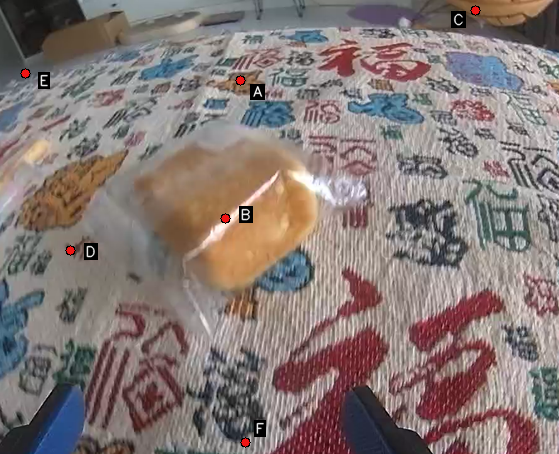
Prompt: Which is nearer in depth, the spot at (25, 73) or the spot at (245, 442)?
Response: the spot at (245, 442)

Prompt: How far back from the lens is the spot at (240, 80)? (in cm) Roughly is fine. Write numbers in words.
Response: thirty-seven centimetres

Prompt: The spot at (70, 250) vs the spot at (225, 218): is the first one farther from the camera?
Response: yes

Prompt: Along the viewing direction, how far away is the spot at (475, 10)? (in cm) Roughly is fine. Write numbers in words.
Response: one hundred thirty-five centimetres

